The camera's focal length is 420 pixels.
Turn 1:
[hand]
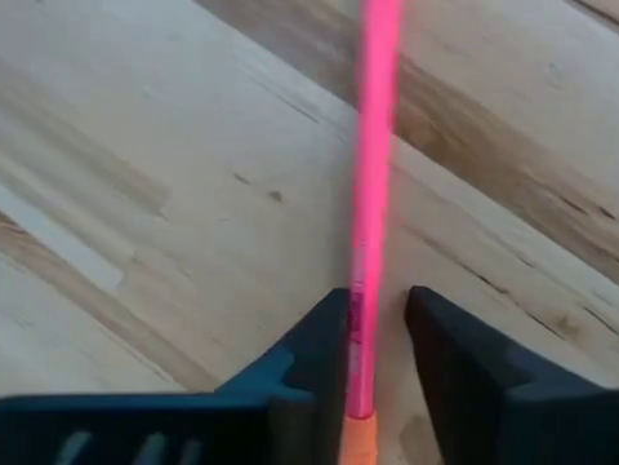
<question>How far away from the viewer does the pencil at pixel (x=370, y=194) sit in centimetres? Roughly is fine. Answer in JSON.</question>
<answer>{"result_cm": 9}</answer>
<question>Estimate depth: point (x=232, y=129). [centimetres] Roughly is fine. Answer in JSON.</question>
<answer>{"result_cm": 11}</answer>
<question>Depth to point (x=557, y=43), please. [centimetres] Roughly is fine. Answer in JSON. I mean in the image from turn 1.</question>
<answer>{"result_cm": 8}</answer>
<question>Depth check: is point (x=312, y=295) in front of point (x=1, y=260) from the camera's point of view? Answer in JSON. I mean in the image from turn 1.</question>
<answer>{"result": true}</answer>
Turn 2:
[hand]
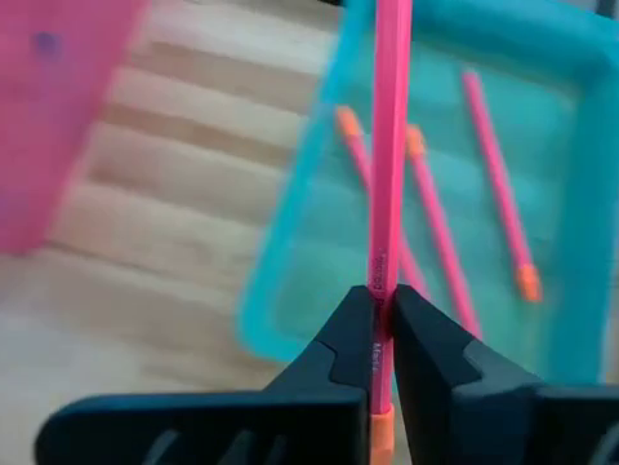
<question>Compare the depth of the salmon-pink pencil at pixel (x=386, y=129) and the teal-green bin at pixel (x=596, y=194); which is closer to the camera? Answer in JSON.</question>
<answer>{"result": "salmon-pink pencil"}</answer>
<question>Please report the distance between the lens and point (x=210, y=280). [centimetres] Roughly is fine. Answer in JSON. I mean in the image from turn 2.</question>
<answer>{"result_cm": 28}</answer>
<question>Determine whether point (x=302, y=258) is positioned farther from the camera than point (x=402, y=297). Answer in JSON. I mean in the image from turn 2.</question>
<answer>{"result": true}</answer>
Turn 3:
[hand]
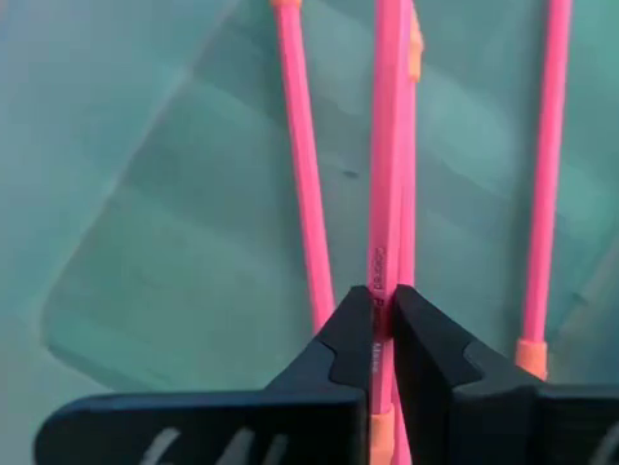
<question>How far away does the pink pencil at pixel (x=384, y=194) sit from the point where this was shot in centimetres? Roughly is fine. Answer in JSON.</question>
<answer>{"result_cm": 10}</answer>
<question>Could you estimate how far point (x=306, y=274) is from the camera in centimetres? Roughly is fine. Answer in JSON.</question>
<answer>{"result_cm": 15}</answer>
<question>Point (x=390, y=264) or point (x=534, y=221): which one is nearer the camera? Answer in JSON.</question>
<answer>{"result": "point (x=390, y=264)"}</answer>
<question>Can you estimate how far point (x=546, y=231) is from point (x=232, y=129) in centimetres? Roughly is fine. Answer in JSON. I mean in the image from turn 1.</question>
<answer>{"result_cm": 8}</answer>
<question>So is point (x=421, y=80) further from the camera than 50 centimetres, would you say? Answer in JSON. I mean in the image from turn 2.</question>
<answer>{"result": false}</answer>
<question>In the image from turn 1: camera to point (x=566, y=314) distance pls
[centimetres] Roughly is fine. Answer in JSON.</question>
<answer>{"result_cm": 9}</answer>
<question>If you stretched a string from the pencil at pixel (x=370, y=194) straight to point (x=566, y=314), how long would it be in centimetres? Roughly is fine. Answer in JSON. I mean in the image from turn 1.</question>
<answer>{"result_cm": 5}</answer>
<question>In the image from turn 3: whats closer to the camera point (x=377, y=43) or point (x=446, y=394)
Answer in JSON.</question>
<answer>{"result": "point (x=446, y=394)"}</answer>
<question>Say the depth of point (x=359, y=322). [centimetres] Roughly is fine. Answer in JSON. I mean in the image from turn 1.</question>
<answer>{"result_cm": 10}</answer>
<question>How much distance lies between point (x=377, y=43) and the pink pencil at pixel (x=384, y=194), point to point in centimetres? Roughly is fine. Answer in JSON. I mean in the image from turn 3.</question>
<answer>{"result_cm": 7}</answer>
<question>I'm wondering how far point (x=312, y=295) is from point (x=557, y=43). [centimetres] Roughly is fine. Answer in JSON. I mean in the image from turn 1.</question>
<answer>{"result_cm": 8}</answer>
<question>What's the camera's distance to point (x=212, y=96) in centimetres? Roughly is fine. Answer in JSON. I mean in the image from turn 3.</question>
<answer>{"result_cm": 15}</answer>
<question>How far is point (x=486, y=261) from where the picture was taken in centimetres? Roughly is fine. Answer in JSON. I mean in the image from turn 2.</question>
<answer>{"result_cm": 28}</answer>
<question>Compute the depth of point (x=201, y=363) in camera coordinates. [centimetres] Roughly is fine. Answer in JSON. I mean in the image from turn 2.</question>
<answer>{"result_cm": 27}</answer>
